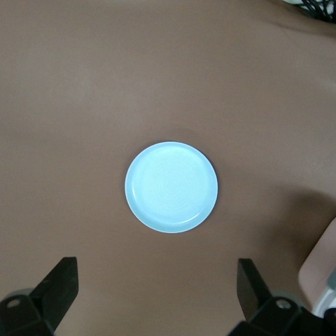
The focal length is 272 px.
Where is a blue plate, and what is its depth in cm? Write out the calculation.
Position in the image: (171, 186)
Opposite edges: (124, 187), (218, 187)
Span in the image = 218 − 124 = 94 px
Actual span ≈ 18.8 cm
Depth = focal length × actual span ÷ span in the image = 272 × 18.8 ÷ 94 = 54.4 cm
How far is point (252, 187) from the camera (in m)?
0.552
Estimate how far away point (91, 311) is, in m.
0.610
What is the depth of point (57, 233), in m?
0.593
